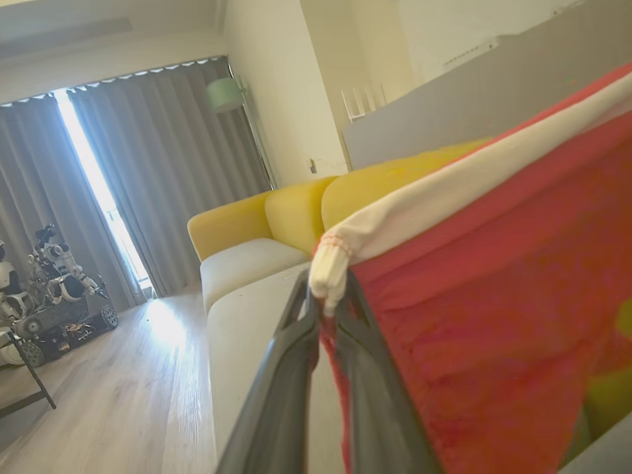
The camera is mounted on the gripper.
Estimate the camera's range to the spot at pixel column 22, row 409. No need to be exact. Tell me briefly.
Looking through the camera, the spot at pixel column 22, row 409 is about 1.66 metres away.
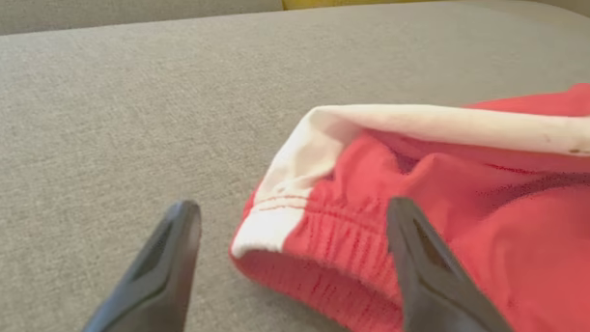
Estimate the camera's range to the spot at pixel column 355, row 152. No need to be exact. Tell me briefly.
Looking through the camera, the spot at pixel column 355, row 152 is about 0.16 metres away.
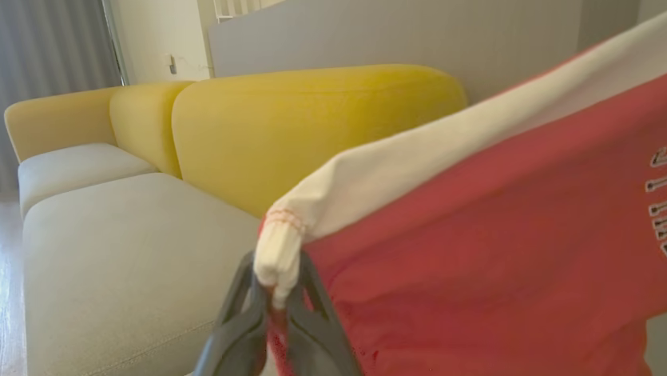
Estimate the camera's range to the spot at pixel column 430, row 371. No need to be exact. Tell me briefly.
Looking through the camera, the spot at pixel column 430, row 371 is about 0.15 metres away.
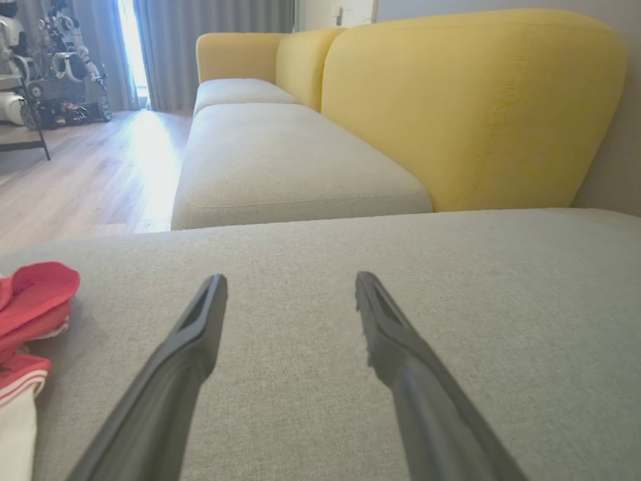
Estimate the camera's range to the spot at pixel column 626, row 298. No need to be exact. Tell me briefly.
Looking through the camera, the spot at pixel column 626, row 298 is about 0.36 metres away.
